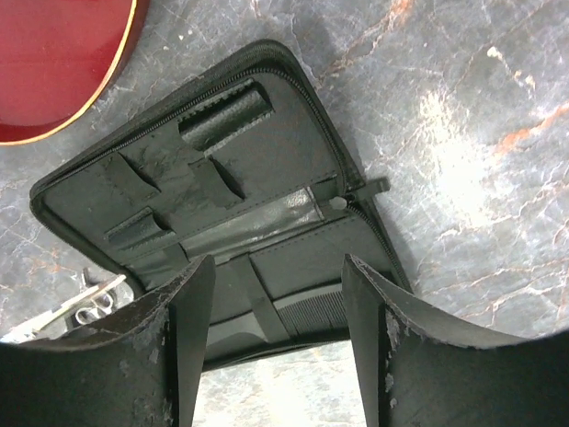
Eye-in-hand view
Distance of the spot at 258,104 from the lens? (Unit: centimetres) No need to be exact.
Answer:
21 cm
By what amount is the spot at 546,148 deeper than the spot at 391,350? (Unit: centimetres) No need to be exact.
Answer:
12 cm
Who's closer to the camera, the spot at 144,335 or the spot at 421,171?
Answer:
the spot at 144,335
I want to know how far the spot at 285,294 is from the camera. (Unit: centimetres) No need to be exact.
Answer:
27 cm
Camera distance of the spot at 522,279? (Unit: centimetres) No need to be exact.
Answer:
24 cm
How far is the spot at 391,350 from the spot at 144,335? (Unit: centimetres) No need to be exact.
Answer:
6 cm
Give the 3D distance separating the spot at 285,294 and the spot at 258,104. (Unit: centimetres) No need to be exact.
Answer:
14 cm
